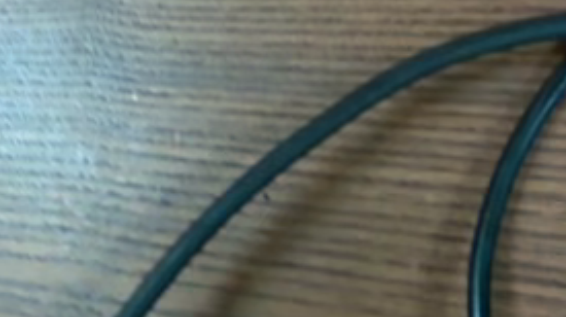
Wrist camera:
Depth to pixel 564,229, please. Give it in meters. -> 0.115
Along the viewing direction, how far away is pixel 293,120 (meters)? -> 0.124
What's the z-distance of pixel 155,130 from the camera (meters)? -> 0.129
